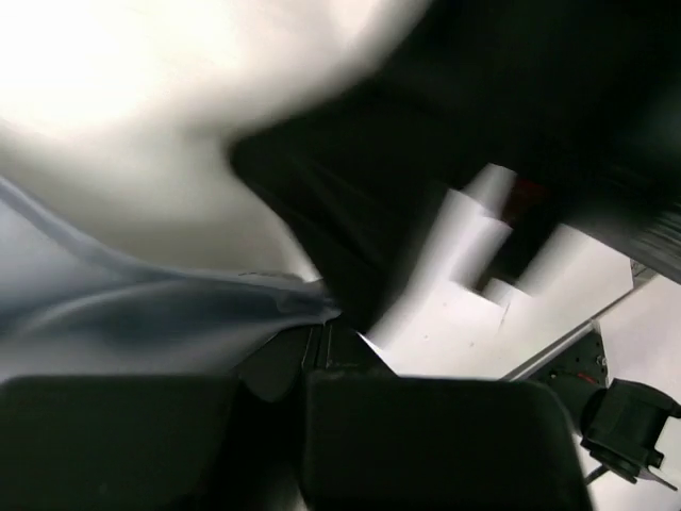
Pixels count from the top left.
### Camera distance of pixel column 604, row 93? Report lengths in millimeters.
about 90 mm

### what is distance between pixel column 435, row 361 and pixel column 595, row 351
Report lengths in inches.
about 9.9 in

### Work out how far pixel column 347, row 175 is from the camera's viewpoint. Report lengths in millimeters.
about 121 mm

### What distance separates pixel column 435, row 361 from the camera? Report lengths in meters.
about 0.437 m

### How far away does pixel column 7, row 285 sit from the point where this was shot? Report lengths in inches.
about 10.4 in

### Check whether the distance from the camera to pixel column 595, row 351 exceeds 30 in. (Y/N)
N

